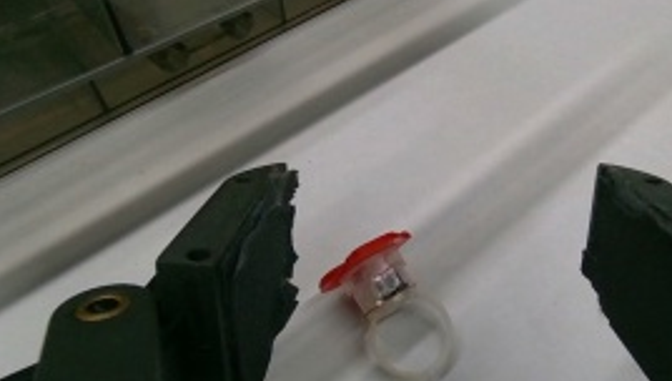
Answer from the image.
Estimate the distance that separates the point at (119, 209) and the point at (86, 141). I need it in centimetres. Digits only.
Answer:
3.3
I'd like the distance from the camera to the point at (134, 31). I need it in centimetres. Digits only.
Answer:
9.5
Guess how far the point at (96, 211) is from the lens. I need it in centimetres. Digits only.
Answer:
16.6
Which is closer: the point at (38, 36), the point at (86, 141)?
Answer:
point at (38, 36)
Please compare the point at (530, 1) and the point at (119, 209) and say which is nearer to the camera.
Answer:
point at (119, 209)
